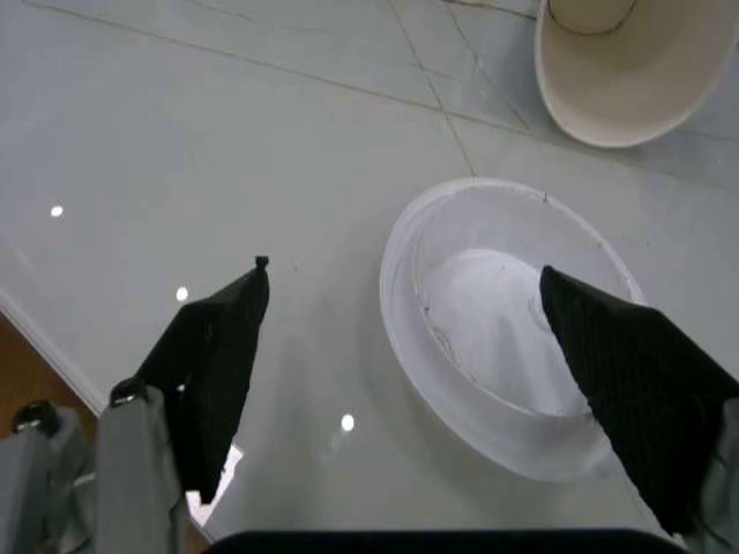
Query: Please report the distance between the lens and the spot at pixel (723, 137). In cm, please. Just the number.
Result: 19.4
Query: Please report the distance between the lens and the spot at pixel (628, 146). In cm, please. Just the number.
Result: 19.0
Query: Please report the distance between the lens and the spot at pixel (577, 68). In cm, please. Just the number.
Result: 22.3
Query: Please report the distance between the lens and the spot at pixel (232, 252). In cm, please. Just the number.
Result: 15.0
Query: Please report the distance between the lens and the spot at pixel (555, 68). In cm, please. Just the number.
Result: 21.5
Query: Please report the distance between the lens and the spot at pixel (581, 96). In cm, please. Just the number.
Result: 20.8
